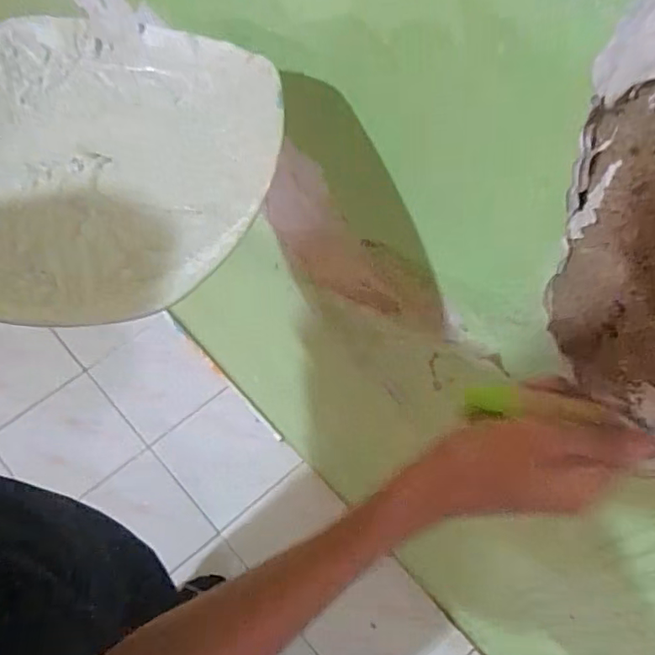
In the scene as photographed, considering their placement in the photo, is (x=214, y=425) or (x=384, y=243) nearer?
(x=384, y=243)

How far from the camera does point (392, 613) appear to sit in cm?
117.7

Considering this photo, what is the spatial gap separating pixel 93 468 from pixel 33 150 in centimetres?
119.3

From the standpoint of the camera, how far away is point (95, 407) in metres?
1.497

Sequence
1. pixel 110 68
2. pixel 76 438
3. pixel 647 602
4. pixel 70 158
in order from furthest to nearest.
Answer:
pixel 76 438, pixel 647 602, pixel 110 68, pixel 70 158

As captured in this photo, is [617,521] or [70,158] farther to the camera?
[617,521]

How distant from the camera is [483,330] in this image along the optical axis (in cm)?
44.6

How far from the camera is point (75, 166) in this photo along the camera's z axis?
0.384 metres

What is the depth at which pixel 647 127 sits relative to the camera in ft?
0.901

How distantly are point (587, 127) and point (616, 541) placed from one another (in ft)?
1.180

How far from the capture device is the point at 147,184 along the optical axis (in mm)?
377

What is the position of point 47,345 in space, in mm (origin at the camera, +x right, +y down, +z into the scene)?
(-766, 66, 1579)

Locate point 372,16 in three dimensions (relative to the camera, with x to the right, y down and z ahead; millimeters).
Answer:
(28, -181, 371)

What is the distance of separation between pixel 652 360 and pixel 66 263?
0.347 m

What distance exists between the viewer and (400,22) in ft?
1.177

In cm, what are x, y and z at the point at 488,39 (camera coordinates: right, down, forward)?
(8.6, -14.6, 32.1)

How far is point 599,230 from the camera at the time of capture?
322 mm

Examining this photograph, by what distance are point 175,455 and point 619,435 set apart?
4.303 feet

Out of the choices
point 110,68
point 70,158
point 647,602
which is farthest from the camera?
point 647,602

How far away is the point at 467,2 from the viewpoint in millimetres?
316

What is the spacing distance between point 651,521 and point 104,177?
46.1cm

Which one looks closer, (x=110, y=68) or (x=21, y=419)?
(x=110, y=68)

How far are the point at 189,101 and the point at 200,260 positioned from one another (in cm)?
14.2
